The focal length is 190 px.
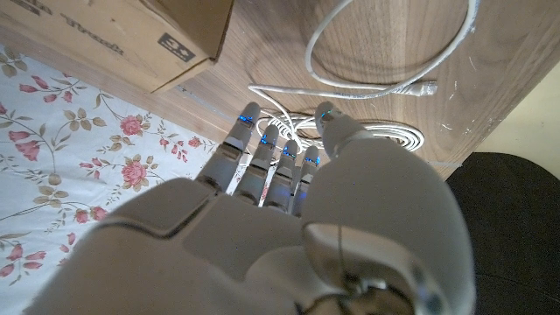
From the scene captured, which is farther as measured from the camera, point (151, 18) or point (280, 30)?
point (280, 30)

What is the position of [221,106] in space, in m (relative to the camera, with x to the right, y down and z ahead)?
(-0.115, -0.108, 0.399)

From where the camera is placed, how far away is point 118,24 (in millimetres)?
128

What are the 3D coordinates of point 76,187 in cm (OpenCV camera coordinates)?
(-46.2, 5.3, 44.5)

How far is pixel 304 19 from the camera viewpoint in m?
0.17

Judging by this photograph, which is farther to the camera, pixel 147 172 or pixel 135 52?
pixel 147 172

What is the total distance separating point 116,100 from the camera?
19.38 inches

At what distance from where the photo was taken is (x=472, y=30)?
15.3 centimetres

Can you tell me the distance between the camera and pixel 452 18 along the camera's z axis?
0.15m

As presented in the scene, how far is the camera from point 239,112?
41.3 cm

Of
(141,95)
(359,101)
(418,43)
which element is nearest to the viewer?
(418,43)

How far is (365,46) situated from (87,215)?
2.119 ft

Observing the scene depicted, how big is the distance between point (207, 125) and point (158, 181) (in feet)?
0.73

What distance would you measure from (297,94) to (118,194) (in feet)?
1.73

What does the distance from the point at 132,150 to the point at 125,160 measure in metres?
0.03

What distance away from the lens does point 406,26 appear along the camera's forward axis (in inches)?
6.35

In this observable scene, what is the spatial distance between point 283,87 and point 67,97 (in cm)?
49.1

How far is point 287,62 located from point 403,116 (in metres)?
0.20

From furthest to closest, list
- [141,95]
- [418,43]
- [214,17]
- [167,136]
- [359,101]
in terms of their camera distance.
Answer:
1. [167,136]
2. [141,95]
3. [359,101]
4. [418,43]
5. [214,17]

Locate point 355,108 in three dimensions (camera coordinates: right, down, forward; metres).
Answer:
(0.122, -0.078, 0.304)

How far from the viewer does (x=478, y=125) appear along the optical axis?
0.906 ft

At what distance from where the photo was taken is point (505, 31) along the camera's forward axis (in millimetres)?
149

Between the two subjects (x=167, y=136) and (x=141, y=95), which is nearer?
(x=141, y=95)
